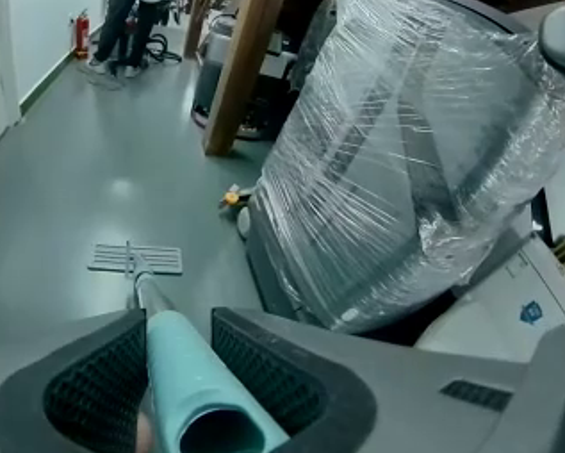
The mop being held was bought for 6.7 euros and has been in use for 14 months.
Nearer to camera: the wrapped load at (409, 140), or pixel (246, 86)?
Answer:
the wrapped load at (409, 140)
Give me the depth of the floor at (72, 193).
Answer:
about 42.2 inches
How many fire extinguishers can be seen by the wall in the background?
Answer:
One
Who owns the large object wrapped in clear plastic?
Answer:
The photo can't tell us who owns the wrapped object.
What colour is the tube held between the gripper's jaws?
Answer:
Teal, a light blue-green
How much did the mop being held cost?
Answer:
The mop cost 6.7 euros.
